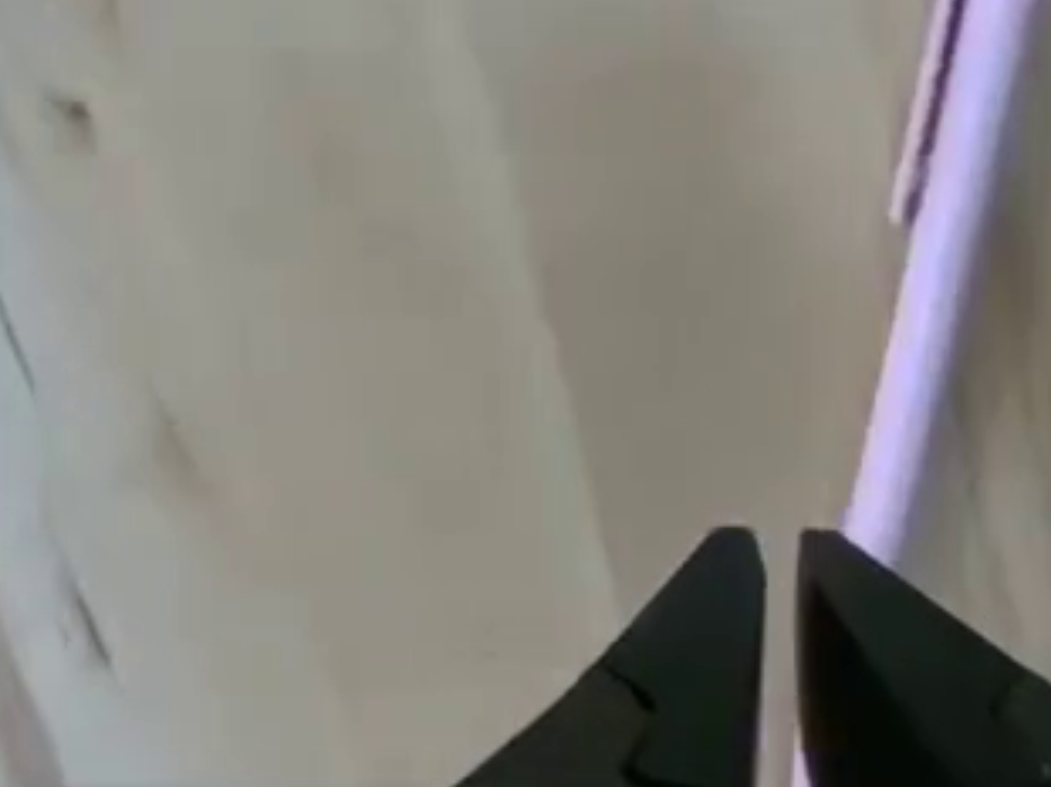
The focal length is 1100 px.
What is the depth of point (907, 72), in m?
0.142
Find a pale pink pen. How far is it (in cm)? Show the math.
Pixel: (991, 1)
Edge pixels: (897, 181), (993, 203)
Apparent size = √((993 − 897)² + (203 − 181)²) = 98 px
True size ≈ 1.3 cm
Depth = focal length × true size / apparent size = 1100 × 1.3 / 98 = 14.6 cm
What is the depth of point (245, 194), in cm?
14.3
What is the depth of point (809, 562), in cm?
9.7
